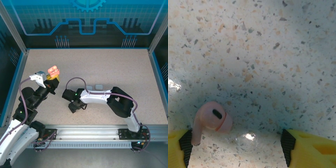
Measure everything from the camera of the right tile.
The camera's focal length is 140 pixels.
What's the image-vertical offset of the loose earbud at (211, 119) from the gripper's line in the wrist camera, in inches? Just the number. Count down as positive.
-0.8
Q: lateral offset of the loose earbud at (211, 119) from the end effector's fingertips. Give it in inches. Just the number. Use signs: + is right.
-0.6
